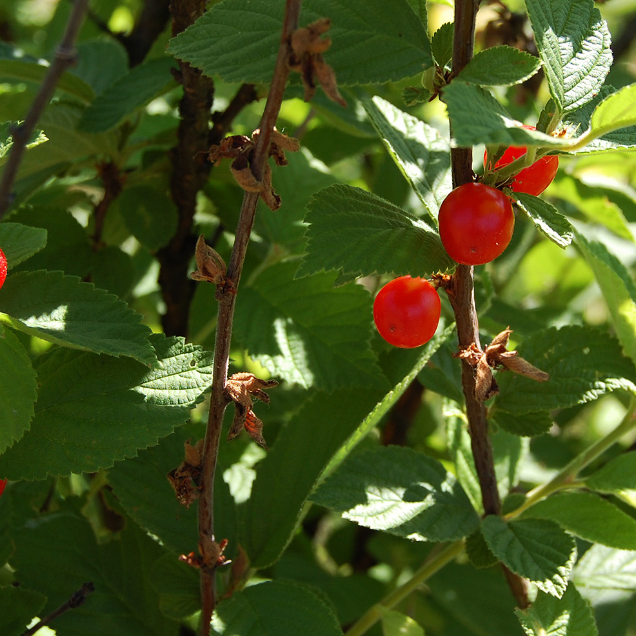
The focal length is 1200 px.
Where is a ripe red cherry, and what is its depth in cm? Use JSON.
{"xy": [475, 223], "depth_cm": 18.1}
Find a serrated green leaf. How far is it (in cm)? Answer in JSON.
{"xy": [104, 409], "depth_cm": 19.9}
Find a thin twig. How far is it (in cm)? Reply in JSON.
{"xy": [46, 621], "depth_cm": 22.1}
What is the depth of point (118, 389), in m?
0.201
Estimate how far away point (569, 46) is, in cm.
19.2
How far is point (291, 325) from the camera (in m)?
0.255
